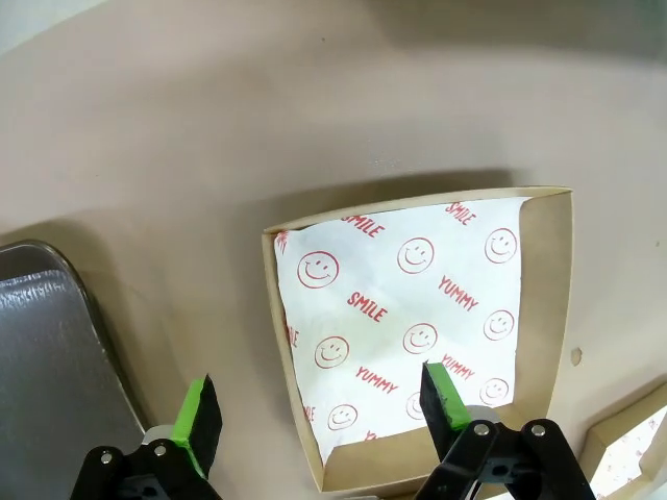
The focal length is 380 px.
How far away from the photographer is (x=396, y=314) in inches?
7.02

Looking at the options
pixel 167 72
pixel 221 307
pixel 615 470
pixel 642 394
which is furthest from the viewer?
pixel 615 470

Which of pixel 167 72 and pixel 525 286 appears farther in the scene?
pixel 525 286

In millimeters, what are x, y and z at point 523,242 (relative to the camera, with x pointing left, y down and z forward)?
(-96, -7, 173)

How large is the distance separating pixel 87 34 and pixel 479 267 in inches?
8.79

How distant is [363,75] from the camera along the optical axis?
149 millimetres

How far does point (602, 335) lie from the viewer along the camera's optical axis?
0.20 metres

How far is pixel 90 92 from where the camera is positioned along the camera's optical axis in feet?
0.45

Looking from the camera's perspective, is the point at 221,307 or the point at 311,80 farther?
the point at 221,307

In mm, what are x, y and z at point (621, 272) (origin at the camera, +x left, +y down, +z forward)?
(-183, 11, 189)

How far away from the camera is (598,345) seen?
0.663 feet

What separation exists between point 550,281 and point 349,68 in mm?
135

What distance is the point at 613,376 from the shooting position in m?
0.21

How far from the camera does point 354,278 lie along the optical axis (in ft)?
0.56

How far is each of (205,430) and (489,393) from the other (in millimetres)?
164

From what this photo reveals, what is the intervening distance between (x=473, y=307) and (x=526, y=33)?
144 mm

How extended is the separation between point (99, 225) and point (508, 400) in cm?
24.5

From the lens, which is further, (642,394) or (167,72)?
(642,394)

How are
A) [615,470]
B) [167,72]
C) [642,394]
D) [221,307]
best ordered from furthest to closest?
[615,470]
[642,394]
[221,307]
[167,72]

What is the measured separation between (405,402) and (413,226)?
0.10 m

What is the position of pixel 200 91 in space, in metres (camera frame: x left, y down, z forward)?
(0.056, -0.070, 0.144)

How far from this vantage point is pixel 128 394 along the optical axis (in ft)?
0.54

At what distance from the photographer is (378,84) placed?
0.15m
